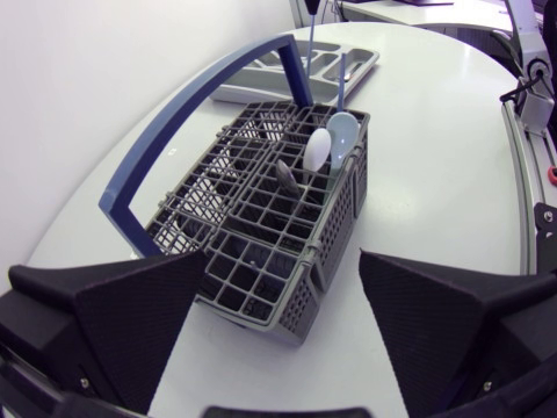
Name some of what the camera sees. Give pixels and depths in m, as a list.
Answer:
- pale spoon (320, 148): 0.190 m

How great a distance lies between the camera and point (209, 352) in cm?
25.5

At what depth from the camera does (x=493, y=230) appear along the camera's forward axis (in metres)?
0.245

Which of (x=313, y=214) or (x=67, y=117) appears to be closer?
(x=313, y=214)

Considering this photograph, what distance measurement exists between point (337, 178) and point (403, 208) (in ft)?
0.493

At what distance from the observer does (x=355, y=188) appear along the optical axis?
0.259 m

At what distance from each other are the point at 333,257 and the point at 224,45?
94.2 centimetres

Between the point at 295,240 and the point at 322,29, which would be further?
the point at 322,29

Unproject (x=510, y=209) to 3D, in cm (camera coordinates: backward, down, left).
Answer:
(-25.0, 0.8, -30.7)

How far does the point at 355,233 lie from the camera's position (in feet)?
0.984

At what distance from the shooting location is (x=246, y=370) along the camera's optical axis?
236 mm

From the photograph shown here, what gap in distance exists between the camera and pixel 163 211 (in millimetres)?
227

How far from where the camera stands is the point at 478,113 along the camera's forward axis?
363 mm

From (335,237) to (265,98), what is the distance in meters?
0.338

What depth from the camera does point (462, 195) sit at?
28.6 centimetres

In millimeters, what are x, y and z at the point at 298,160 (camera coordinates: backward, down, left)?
(-222, -41, -17)

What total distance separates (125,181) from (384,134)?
0.382 metres

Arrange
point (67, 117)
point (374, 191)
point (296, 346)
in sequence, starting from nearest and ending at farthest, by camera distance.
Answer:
point (296, 346) < point (374, 191) < point (67, 117)
